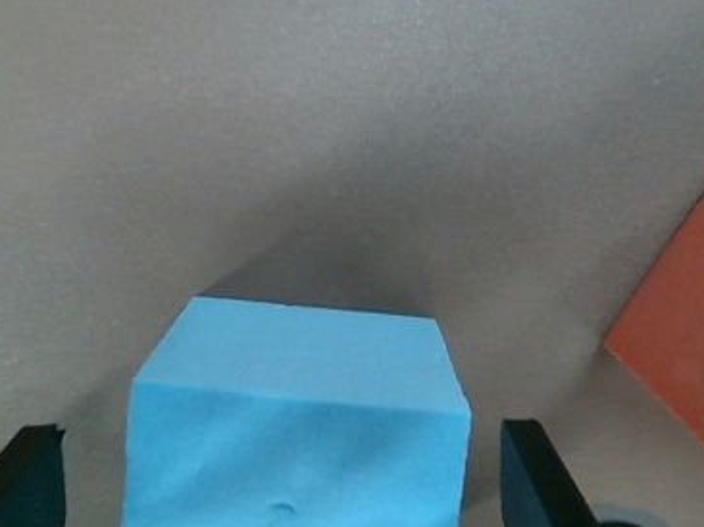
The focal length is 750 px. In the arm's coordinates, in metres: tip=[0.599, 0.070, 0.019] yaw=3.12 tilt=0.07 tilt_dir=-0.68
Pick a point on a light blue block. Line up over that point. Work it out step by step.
Light blue block: pixel (299, 435)
Going straight down, the gripper lands at: (282, 435)
Offset right in the image ≈ 0.007 m
Offset up in the image ≈ 0.016 m
Image right, in the arm's axes = (cos(yaw), sin(yaw)) = (cos(3.12), sin(3.12)) = (-1.000, 0.022)
Image up, in the arm's axes = (-sin(yaw), cos(yaw)) = (-0.022, -1.000)
Move = offset right · image right + offset up · image up = 0.007 · (-1.000, 0.022) + 0.016 · (-0.022, -1.000) = (-0.007, -0.016) m
Target = tip + move = (0.599, 0.070) + (-0.007, -0.016) = (0.592, 0.054) m
Length of the move = √((-0.007)² + (-0.016)²) = 0.017 m
Lined up to begin with (within 0.02 m)? 0.017 < 0.02, so yes
